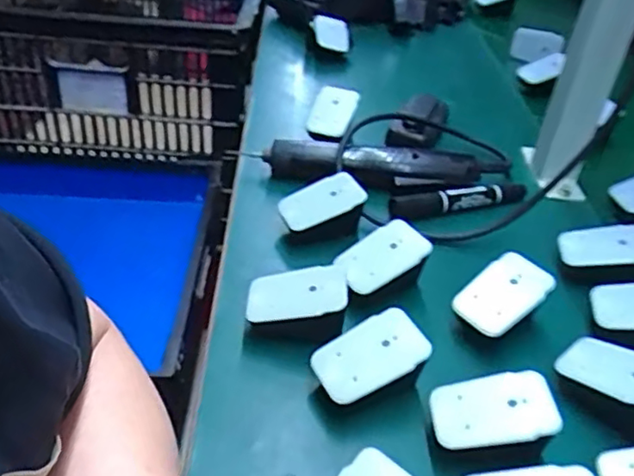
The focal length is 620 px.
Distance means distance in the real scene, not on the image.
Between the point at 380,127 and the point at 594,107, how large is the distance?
215 mm

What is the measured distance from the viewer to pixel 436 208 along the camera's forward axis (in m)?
0.56

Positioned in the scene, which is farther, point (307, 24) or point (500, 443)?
point (307, 24)

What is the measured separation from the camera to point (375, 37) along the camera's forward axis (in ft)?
2.90

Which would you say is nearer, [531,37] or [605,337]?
[605,337]

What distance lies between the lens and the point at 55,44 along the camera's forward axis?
35.43 inches

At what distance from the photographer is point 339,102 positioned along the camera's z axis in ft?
2.09

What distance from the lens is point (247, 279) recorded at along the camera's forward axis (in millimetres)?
476

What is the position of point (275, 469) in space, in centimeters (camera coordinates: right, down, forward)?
(-2.4, 13.3, 35.4)

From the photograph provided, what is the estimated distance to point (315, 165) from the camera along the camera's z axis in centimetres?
57.4

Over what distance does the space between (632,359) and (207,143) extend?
0.72 m

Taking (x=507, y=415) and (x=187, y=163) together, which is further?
(x=187, y=163)

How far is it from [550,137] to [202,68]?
1.658ft

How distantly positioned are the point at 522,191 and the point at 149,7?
44.73 inches

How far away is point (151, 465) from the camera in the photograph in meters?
0.27

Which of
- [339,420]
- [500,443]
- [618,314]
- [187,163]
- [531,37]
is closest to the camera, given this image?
[500,443]

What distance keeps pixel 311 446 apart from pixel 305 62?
0.60 metres

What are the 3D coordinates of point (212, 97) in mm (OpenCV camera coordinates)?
(-158, -211, 930)

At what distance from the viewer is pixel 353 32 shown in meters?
0.87

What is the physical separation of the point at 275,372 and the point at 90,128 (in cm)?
69.8

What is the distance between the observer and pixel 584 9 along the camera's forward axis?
1.801 ft

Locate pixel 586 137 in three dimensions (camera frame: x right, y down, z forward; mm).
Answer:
(278, -104, 637)

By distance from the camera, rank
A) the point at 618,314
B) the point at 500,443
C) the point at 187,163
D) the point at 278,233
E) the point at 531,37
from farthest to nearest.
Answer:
the point at 187,163, the point at 531,37, the point at 278,233, the point at 618,314, the point at 500,443
